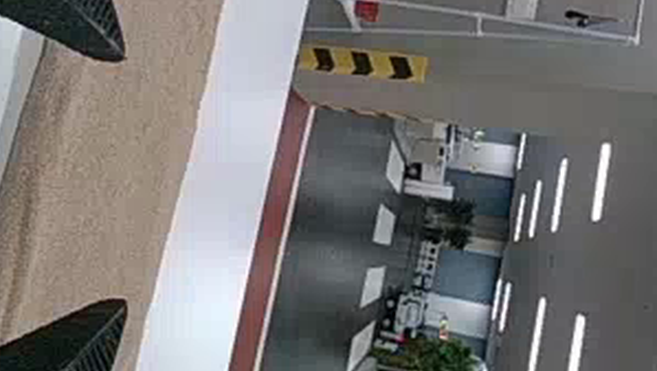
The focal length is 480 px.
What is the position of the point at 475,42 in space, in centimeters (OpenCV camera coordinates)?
(65.2, -63.6, 212.3)

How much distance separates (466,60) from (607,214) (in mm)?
4465

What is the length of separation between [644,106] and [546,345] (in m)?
6.17

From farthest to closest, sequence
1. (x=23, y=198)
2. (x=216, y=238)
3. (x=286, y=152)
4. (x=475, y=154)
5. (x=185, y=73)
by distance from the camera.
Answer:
(x=475, y=154) → (x=286, y=152) → (x=216, y=238) → (x=185, y=73) → (x=23, y=198)

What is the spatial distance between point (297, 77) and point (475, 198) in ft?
37.90

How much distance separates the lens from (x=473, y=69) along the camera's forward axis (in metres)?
2.12

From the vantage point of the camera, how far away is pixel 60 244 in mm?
293

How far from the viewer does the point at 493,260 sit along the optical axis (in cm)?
1318.2

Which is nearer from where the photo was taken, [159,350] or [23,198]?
[23,198]

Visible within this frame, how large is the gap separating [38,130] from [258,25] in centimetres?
31.2

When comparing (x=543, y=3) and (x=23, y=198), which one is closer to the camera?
(x=23, y=198)

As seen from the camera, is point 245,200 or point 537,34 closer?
point 245,200

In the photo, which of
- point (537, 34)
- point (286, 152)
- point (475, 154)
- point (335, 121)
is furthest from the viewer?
point (475, 154)

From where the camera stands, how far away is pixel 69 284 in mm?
307

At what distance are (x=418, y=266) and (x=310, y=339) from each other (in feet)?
31.21

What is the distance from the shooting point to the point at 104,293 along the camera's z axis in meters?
0.34

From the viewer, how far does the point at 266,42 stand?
55.0 centimetres

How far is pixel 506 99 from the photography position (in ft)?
7.49

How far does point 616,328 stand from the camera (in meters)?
4.67

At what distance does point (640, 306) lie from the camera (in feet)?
13.84

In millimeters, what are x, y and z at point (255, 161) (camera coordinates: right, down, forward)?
(-89, -30, 578)

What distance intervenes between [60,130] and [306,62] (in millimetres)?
2160

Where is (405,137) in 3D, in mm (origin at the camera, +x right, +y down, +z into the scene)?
(1213, -771, 7608)
